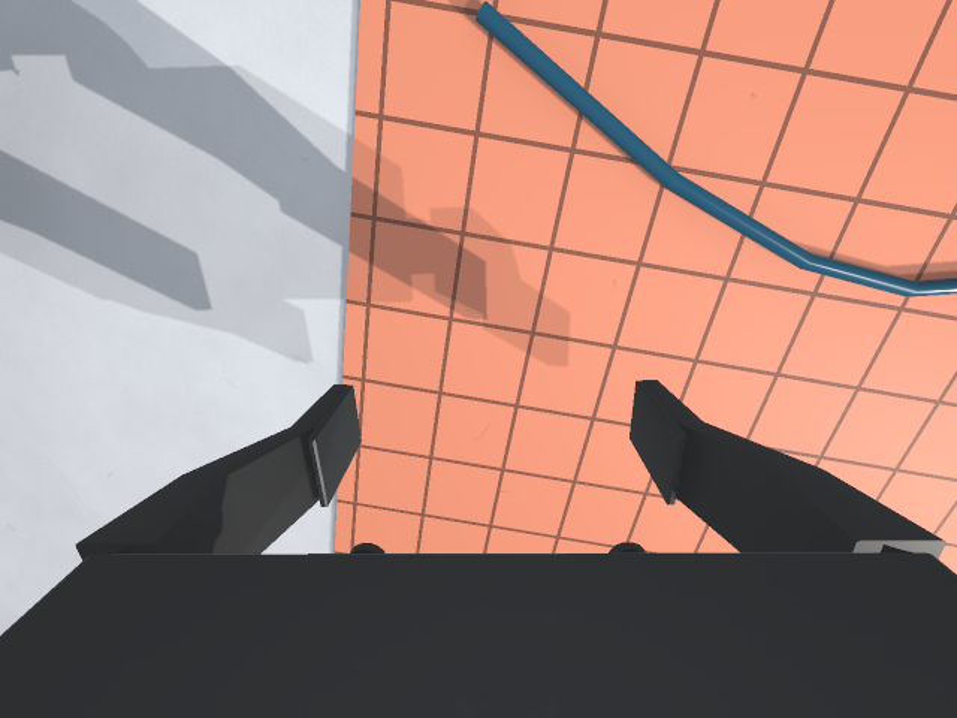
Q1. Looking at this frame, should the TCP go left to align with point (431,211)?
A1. Yes

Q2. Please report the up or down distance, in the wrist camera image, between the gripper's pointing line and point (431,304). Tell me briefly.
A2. Should be 2.5 cm up.

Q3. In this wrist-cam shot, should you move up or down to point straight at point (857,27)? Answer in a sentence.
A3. The answer is up.

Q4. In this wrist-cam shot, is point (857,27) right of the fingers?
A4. Yes

